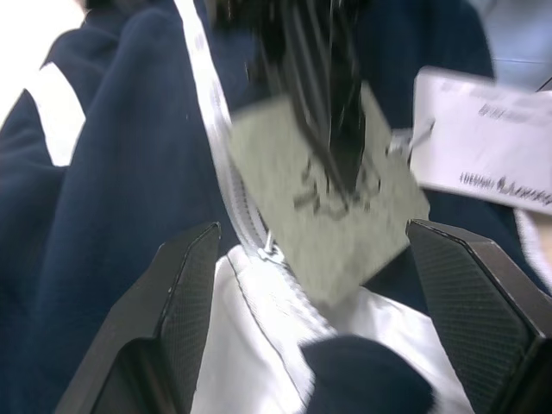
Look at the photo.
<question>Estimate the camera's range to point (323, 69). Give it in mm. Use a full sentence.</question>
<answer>The depth of point (323, 69) is 127 millimetres.</answer>
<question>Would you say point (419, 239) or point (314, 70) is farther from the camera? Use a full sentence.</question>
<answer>Depth comparison of point (419, 239) and point (314, 70): the farther is point (314, 70).</answer>
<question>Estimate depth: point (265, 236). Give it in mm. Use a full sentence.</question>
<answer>Point (265, 236) appears at a camera distance of 141 millimetres.</answer>
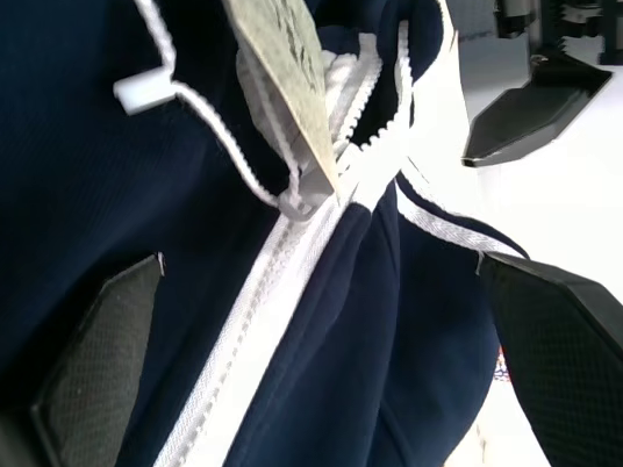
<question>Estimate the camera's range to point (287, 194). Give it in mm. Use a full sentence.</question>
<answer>The depth of point (287, 194) is 107 millimetres.</answer>
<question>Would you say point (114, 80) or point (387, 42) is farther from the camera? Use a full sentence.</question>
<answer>Depth comparison of point (114, 80) and point (387, 42): the farther is point (387, 42).</answer>
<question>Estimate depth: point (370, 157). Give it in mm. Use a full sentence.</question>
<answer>Point (370, 157) appears at a camera distance of 136 millimetres.</answer>
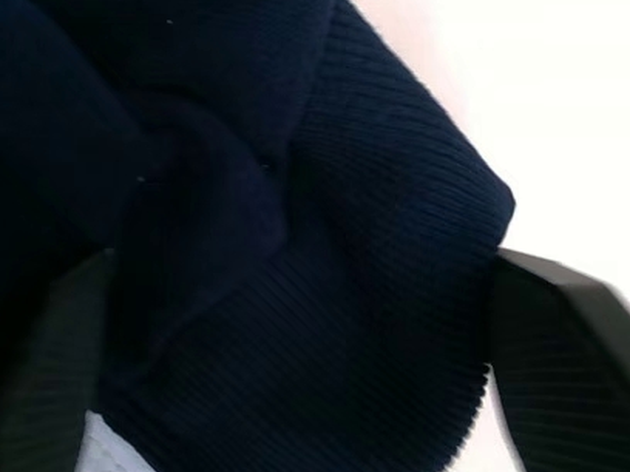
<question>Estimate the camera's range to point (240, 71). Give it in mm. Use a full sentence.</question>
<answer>The depth of point (240, 71) is 85 millimetres.</answer>
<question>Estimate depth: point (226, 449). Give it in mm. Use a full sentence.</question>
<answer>Point (226, 449) appears at a camera distance of 87 millimetres.</answer>
